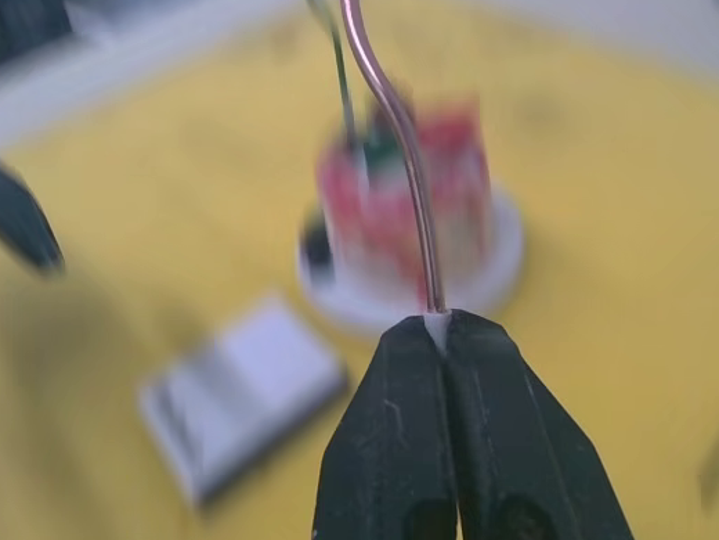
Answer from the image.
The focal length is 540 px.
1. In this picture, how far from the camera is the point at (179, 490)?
0.240 m
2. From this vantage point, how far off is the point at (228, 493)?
0.234 m
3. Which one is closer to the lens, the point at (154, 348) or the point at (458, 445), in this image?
The point at (458, 445)
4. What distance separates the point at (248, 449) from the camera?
0.238 m
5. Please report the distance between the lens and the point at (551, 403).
0.067 m
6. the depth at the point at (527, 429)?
0.063 m
